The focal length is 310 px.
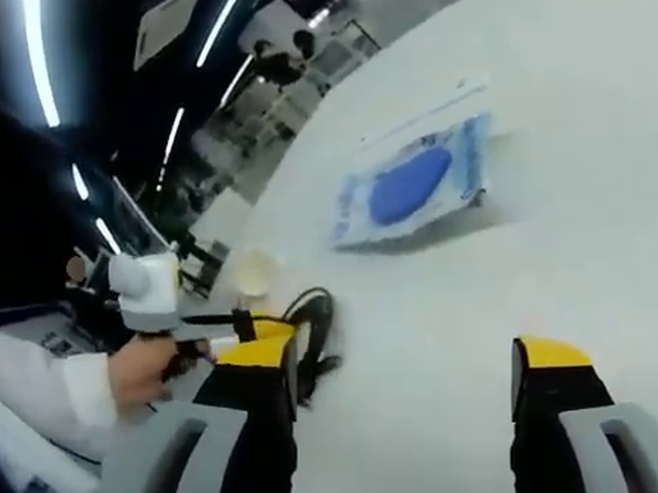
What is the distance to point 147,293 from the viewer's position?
0.26 meters

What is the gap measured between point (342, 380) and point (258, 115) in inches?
214.50

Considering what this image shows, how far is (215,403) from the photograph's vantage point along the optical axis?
0.230ft

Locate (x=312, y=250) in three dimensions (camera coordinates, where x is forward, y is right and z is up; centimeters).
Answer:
(42.1, -2.2, -0.6)

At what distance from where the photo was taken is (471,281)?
0.636 ft

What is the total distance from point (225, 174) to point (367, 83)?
5271mm

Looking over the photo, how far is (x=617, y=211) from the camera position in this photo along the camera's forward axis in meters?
0.12

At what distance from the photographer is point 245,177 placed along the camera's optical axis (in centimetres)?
543.1

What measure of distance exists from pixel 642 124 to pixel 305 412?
36.0cm

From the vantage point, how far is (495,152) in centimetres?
23.4

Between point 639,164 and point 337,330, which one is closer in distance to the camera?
point 639,164

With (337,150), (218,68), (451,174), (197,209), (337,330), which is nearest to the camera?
(451,174)

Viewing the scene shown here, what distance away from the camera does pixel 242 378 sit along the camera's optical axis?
8.2 centimetres

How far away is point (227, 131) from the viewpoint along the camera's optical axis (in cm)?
517.7

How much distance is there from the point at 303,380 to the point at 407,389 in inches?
4.54

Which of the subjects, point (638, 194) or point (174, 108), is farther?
point (174, 108)

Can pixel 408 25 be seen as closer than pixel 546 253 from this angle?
No

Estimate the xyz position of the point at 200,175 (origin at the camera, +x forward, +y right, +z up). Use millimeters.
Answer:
(5366, -2431, 1203)

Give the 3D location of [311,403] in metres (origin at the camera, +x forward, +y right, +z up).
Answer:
(0.262, -0.023, -0.145)

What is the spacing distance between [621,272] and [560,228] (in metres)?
0.05

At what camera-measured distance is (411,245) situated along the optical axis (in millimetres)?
265

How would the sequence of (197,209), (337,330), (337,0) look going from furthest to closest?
(197,209) > (337,0) > (337,330)

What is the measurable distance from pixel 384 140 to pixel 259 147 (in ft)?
17.35
